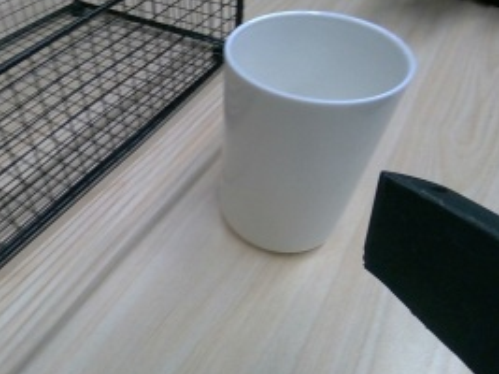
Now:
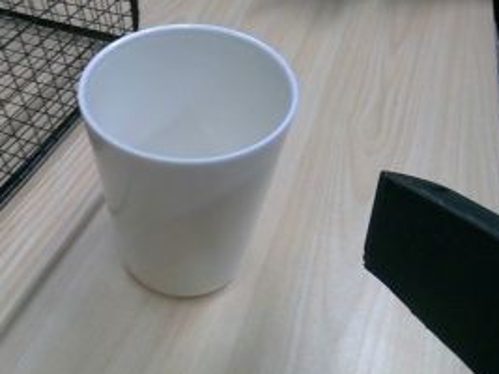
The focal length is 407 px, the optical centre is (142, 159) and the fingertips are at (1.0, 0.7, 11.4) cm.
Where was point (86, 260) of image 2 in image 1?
[190, 215]
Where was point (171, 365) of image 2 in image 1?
[265, 305]
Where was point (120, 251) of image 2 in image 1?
[221, 210]
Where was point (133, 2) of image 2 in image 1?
[239, 8]
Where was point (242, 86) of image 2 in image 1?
[355, 67]
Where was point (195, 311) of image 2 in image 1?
[288, 266]
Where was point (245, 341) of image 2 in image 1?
[334, 296]
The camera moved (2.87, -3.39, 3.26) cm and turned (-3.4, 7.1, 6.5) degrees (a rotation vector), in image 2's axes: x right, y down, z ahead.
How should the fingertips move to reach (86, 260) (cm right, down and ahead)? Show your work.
In image 1: (190, 215)
Lens distortion: small
Corrected for the turn = (190, 215) rotated by (3.4, -7.1, -6.5) degrees = (144, 187)
Parallax in y = 187 - 260 = -73 px
Pixels from centre = 187 - 159 = 28 px
Depth = (focal length * move down - pixels from centre * move ahead) / parallax = (407 * (-3.39) - 28 * 3.26) / (-73) = (-1379.73 - 91.28) / (-73) = -1471.01 / (-73) = 20.2 cm
Right of the camera = (x - centre x) * depth / focal length = (86 - 142) * 20.2 / 407 = -2.8 cm
Down from the camera = (y - centre y) * depth / focal length = (260 - 159) * 20.2 / 407 = 5.0 cm
Offset = (right, down, depth) - fingertips = (-2.8, 5.0, 20.2) - (1.0, 0.7, 11.4) = (-3.8, 4.3, 8.8) cm
Is that point where the fingertips would close? no
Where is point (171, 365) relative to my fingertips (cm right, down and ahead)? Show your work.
In image 1: (265, 305)
Lens distortion: small
Corrected for the turn = (265, 305) rotated by (3.4, -7.1, -6.5) degrees = (224, 263)
Parallax in y = 263 - 365 = -102 px
Pixels from centre = 263 - 159 = 104 px
Depth = (focal length * move down - pixels from centre * move ahead) / parallax = (407 * (-3.39) - 104 * 3.26) / (-102) = (-1379.73 - 339.04) / (-102) = -1718.77 / (-102) = 16.9 cm
Right of the camera = (x - centre x) * depth / focal length = (171 - 142) * 16.9 / 407 = 1.2 cm
Down from the camera = (y - centre y) * depth / focal length = (365 - 159) * 16.9 / 407 = 8.6 cm
Offset = (right, down, depth) - fingertips = (1.2, 8.6, 16.9) - (1.0, 0.7, 11.4) = (0.2, 7.9, 5.5) cm
Is that point where the fingertips would close? no
